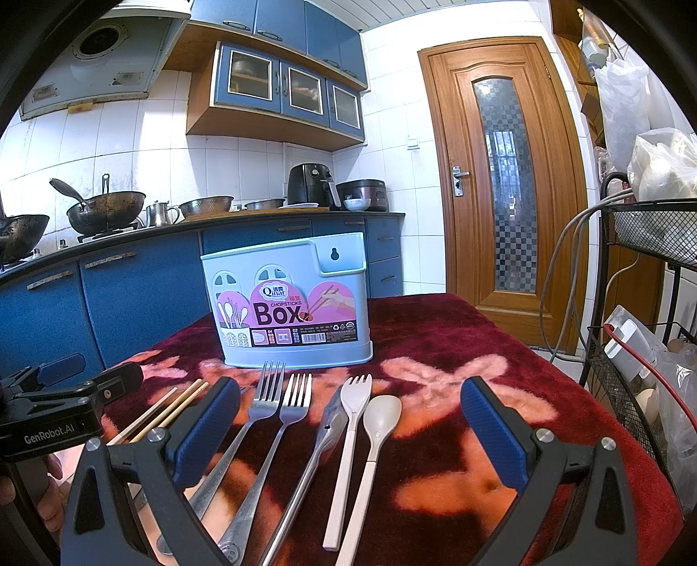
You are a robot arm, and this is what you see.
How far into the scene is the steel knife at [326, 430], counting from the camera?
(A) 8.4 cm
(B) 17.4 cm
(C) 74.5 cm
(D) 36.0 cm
(B)

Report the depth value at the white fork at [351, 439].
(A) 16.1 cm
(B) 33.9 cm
(A)

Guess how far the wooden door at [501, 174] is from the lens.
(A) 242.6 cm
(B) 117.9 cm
(B)

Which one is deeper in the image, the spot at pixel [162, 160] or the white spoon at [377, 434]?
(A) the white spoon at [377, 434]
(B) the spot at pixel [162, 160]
(B)

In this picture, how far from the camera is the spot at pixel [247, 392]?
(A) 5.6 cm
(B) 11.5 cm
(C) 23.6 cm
(C)

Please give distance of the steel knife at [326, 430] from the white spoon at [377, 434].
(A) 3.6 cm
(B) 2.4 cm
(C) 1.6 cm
(A)

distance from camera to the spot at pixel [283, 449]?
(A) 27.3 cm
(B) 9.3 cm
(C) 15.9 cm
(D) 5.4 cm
(C)

